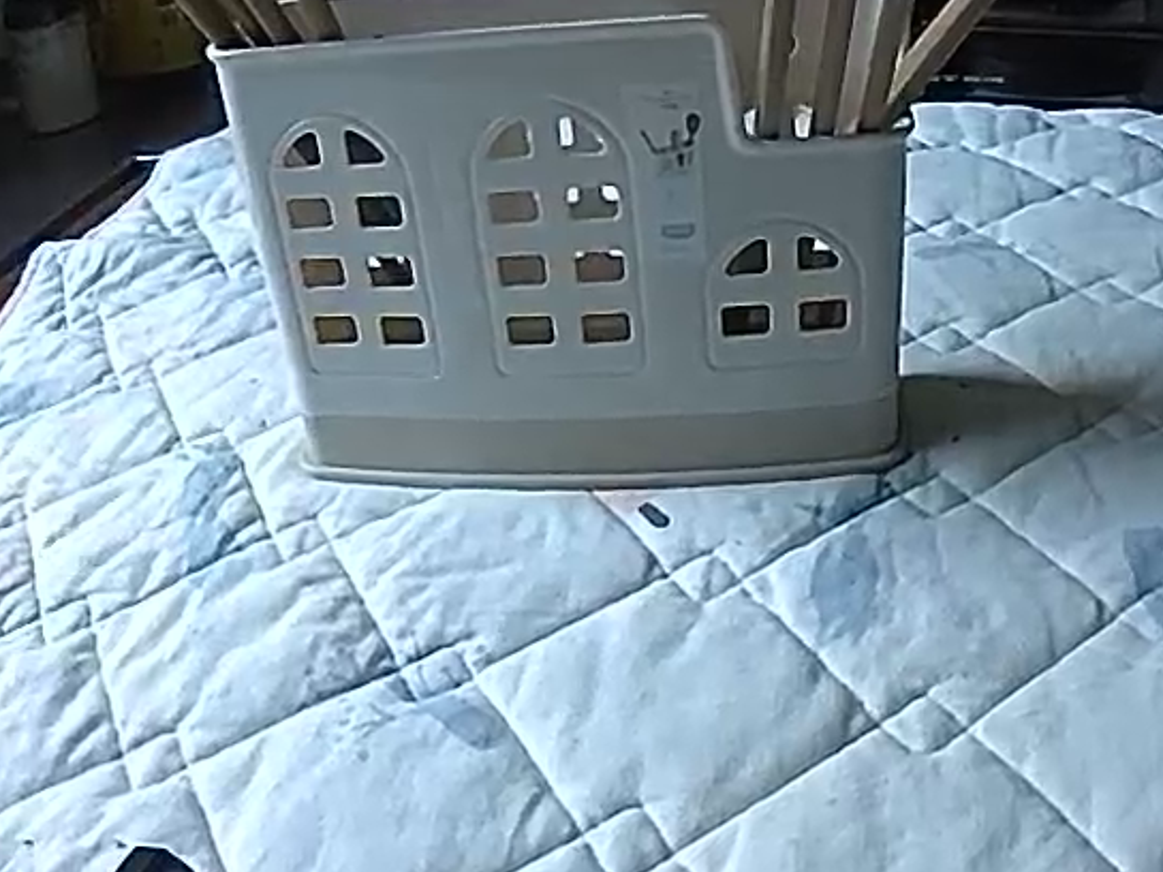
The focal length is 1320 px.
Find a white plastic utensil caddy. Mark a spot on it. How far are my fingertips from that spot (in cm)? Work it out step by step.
Where the fingertips would meet: pixel (721, 862), depth: about 12.9 cm
White plastic utensil caddy: pixel (544, 263), depth: about 36.4 cm
Forward = object depth - fingertip depth = 36.4 - 12.9 = 23.5 cm
Right of the fingertips: about -4.8 cm
Down from the fingertips: about -10.2 cm
Distance = sqrt(forward^2 + right^2 + down^2) = sqrt(23.5^2 + (-4.8)^2 + (-10.2)^2) = 26.1 cm
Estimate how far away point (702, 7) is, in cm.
37.7
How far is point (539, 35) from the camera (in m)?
0.321
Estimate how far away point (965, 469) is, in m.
0.400
